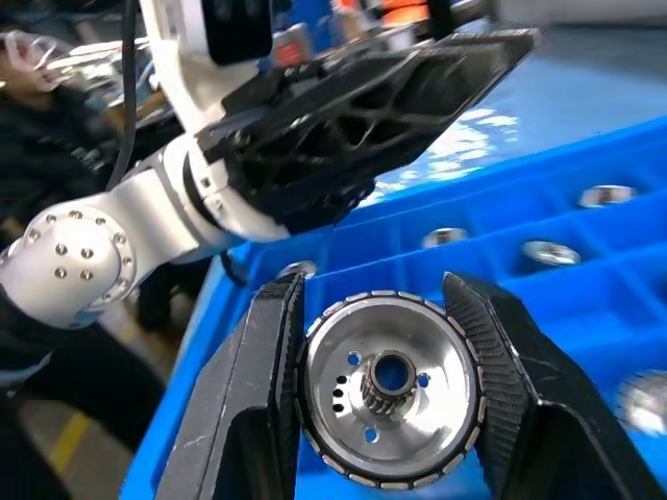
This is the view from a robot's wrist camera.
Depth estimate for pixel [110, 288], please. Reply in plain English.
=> Roughly 0.193 meters.
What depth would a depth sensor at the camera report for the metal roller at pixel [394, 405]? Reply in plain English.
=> Maybe 0.079 meters.
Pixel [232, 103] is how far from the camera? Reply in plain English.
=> That's 0.146 meters.
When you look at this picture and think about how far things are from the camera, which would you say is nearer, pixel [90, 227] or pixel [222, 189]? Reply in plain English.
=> Pixel [222, 189], I think.
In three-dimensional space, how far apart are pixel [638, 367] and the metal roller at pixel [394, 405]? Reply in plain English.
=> Somewhere around 0.136 meters.
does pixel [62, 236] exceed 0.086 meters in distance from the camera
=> Yep.
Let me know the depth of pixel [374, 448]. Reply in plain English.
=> Around 0.079 meters.
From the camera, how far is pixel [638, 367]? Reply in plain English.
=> Around 0.159 meters.
